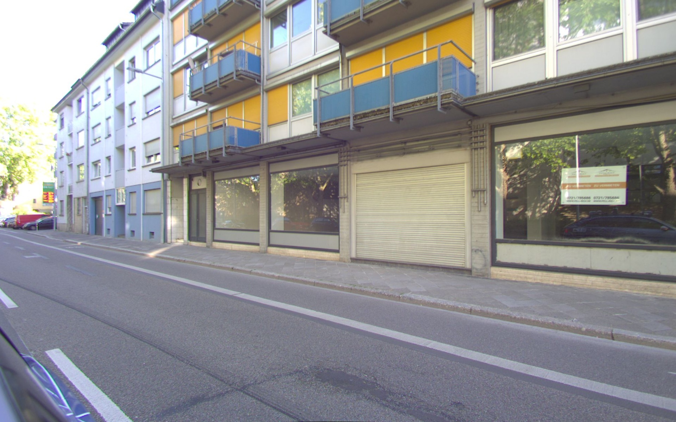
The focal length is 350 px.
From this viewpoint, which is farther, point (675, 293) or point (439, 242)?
point (439, 242)

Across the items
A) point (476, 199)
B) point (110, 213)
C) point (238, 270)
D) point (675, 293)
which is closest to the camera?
point (675, 293)

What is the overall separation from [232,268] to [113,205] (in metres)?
19.2

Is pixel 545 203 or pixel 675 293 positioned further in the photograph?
pixel 545 203

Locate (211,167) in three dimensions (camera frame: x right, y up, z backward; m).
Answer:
(-5.40, 1.85, -15.66)

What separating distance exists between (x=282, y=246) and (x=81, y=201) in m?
27.2

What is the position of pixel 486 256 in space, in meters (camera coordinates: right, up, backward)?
(3.42, -1.02, -7.83)

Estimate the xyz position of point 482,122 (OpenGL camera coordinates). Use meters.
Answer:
(3.37, 1.92, -7.88)

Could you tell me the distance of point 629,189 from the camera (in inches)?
249

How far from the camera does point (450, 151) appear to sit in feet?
27.8

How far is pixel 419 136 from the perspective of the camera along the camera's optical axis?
9.00 metres

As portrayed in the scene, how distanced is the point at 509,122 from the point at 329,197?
1464 centimetres

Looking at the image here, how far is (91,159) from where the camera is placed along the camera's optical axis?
1124 inches

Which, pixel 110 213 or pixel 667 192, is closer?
pixel 667 192

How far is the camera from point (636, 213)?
16.8 meters

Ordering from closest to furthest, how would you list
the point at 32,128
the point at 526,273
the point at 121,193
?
the point at 526,273 → the point at 121,193 → the point at 32,128

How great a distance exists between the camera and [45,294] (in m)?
7.00

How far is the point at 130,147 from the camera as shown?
22.5m

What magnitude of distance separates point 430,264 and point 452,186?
1955 millimetres

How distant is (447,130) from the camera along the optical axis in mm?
8501

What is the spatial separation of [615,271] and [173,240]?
717 inches

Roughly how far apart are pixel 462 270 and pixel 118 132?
981 inches

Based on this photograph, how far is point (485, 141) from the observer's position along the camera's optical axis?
782 centimetres
